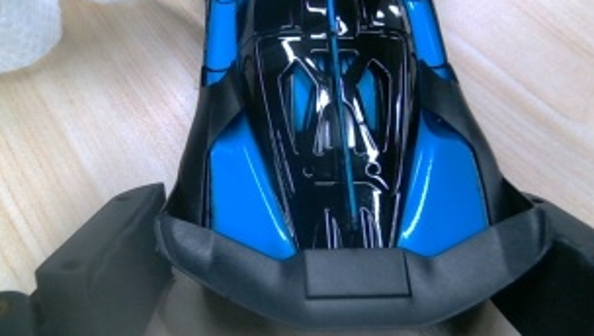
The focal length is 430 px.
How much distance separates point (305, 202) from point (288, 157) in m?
0.011

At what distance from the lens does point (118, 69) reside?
138 millimetres

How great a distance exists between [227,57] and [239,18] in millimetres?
13

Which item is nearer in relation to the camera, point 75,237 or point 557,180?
point 75,237

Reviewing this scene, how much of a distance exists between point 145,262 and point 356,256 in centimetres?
3.9

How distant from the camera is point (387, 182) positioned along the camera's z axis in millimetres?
85

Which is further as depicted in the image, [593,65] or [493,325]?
[593,65]

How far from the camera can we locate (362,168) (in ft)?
0.280

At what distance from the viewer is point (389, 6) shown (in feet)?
0.347

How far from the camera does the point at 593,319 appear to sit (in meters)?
0.061

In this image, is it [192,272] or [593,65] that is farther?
[593,65]

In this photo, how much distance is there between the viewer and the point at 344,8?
10.0cm

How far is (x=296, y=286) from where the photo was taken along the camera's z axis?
0.224 feet

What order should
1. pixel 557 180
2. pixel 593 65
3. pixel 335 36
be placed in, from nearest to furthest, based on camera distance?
pixel 335 36, pixel 557 180, pixel 593 65

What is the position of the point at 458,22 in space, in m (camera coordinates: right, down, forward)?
(0.056, -0.051, 0.152)

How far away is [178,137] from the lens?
0.124 m

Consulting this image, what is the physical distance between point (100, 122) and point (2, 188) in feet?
0.105

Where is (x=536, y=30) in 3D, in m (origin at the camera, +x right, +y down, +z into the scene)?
(0.083, -0.048, 0.151)

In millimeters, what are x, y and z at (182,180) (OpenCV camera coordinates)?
(-21, 2, 78)

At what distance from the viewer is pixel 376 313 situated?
67 millimetres

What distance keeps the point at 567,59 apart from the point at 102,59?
154 millimetres

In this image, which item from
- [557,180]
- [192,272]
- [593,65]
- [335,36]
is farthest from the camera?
[593,65]

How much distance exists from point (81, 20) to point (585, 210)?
0.559 ft
